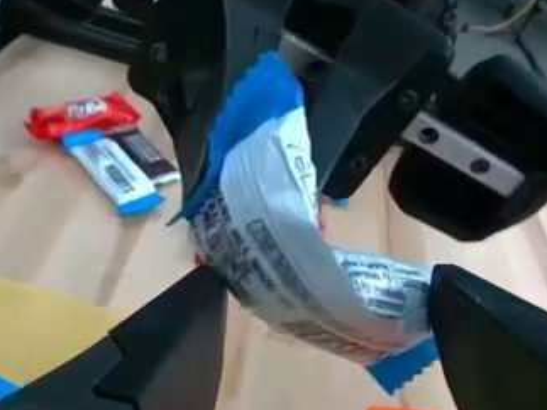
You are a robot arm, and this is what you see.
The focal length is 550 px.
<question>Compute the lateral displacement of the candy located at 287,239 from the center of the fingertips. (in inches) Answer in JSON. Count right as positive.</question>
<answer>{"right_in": -0.4}</answer>
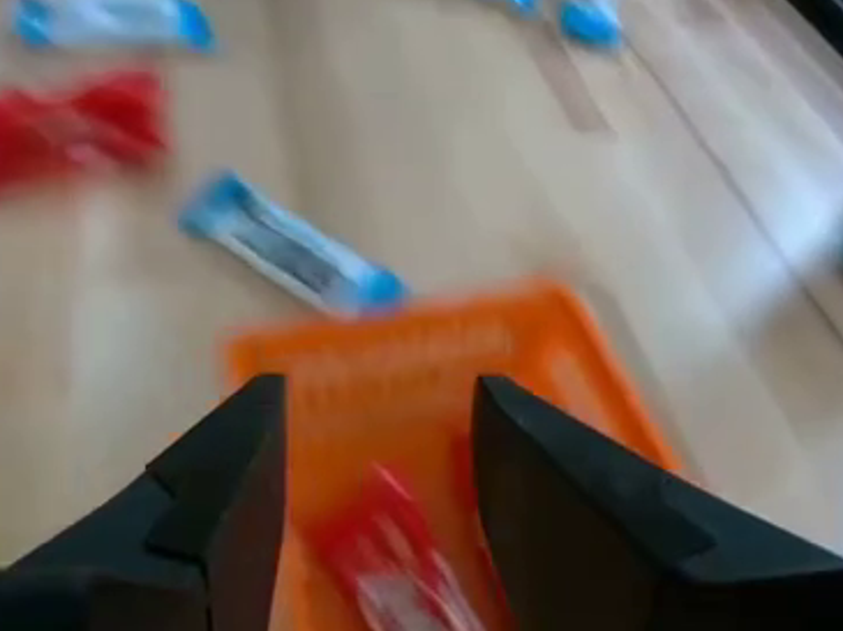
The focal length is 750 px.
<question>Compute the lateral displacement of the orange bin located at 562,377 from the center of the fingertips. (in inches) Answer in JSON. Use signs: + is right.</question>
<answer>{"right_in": 2.5}</answer>
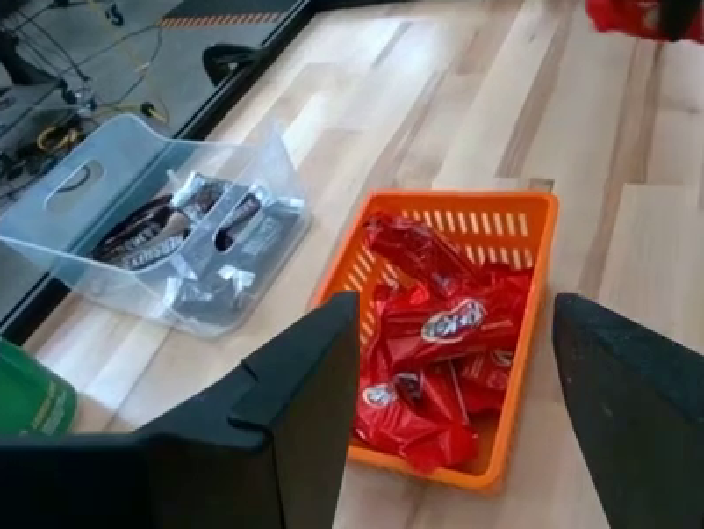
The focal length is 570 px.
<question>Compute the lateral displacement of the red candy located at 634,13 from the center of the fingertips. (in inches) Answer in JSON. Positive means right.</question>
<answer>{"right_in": 5.2}</answer>
